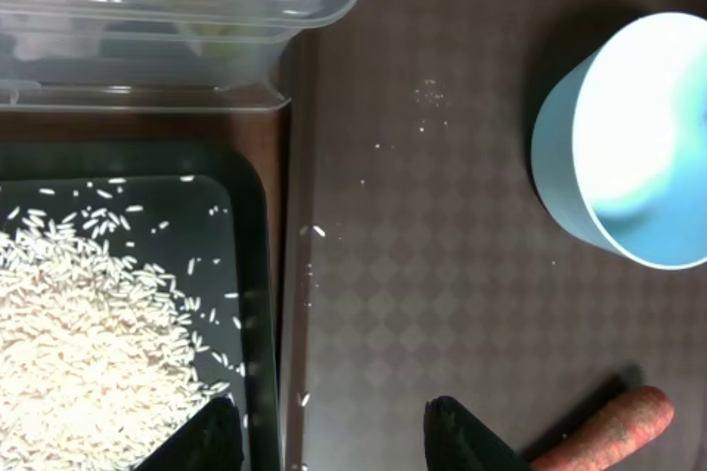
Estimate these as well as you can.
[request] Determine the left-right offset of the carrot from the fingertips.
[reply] Looks like 164 mm right.
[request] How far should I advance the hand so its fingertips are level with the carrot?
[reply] That'd be 120 mm.
